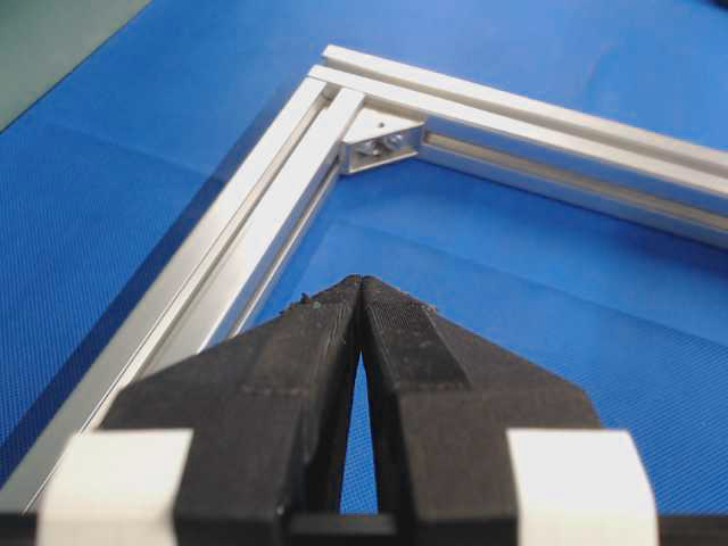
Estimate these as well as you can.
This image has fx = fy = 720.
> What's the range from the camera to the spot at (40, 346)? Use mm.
261
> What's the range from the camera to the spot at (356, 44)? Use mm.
405
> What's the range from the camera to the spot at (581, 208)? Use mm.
327
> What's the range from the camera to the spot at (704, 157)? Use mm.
306
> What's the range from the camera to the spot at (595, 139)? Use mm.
321
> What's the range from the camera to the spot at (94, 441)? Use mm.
67
